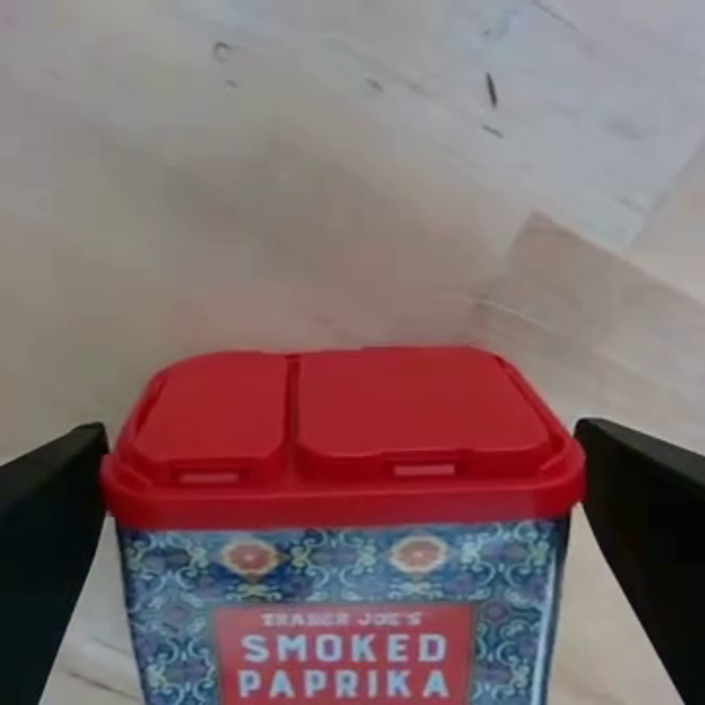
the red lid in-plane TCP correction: 0.0 centimetres to the right, 1.4 centimetres up
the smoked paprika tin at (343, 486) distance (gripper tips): 2.8 centimetres
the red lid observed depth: 8.6 centimetres
